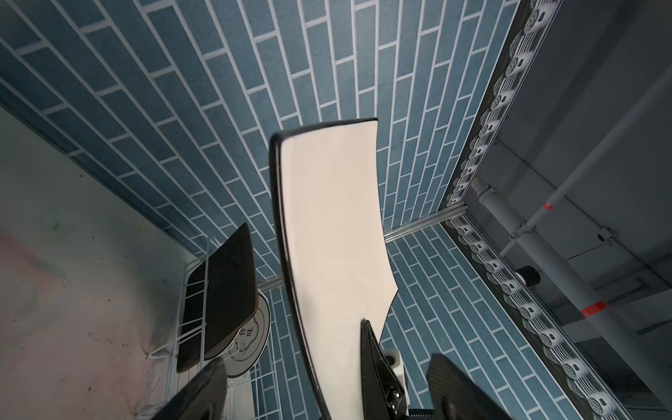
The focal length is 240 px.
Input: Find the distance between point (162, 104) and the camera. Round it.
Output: 39 centimeters
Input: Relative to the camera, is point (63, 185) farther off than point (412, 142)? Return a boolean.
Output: false
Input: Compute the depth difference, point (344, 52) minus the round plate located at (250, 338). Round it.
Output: -11 centimeters
